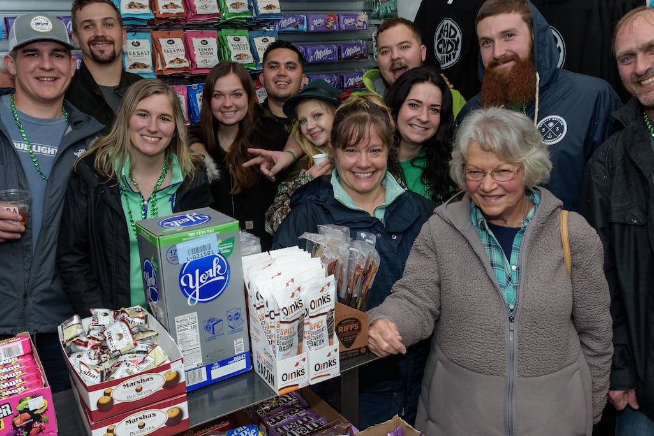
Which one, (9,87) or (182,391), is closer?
(182,391)

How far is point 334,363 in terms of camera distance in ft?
5.58

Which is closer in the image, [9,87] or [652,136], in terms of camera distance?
[652,136]

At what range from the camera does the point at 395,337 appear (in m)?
1.85

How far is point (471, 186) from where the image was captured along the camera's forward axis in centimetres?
199

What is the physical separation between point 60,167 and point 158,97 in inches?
19.4

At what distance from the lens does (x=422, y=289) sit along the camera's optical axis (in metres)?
2.04

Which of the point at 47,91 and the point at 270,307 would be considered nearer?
the point at 270,307

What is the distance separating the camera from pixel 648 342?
87.9 inches

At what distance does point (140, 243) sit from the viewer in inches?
65.4

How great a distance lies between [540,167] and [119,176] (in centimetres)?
155

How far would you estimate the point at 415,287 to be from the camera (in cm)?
205

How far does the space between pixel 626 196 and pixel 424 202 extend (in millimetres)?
751

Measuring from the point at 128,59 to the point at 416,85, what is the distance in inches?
91.6

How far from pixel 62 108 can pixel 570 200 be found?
2285mm

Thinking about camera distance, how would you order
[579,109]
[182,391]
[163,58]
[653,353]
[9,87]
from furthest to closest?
[163,58]
[9,87]
[579,109]
[653,353]
[182,391]

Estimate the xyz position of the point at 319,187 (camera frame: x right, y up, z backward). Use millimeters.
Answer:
(-28, 124, -2377)

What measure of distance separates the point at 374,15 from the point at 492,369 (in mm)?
4522

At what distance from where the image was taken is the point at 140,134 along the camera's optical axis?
2375 millimetres

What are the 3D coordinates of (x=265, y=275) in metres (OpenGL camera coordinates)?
(-0.16, -0.15, -1.60)

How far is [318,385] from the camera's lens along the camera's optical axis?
2357 mm

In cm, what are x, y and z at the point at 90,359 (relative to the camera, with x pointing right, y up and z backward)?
(-56, -34, -142)

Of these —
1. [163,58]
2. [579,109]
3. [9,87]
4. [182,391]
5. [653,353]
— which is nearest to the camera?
[182,391]
